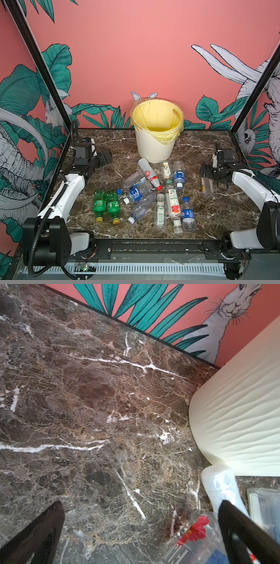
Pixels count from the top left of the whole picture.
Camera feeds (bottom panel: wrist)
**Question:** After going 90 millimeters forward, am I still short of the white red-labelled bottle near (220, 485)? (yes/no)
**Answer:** Yes.

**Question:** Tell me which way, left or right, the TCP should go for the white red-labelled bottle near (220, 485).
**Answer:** Right.

